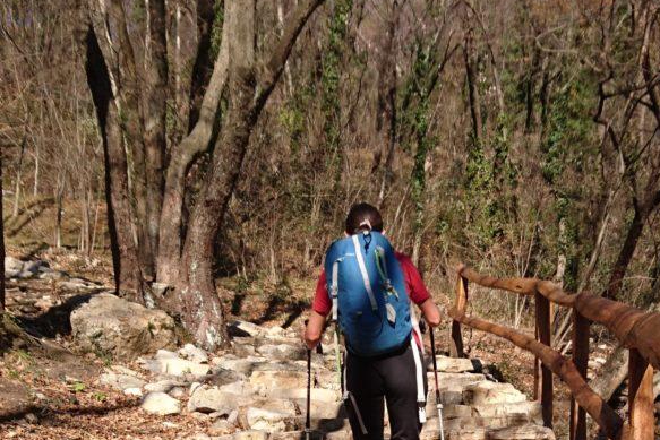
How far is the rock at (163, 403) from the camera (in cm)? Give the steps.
Endpoints: (140, 404), (181, 404)
Real size ≈ 36.9 cm
Size in pixels = 181 − 140 = 41 px
Focal length ≈ 850 px
Distance from the camera = focal length × real size / size in pixels = 850 × 36.9 / 41 = 765.0 cm
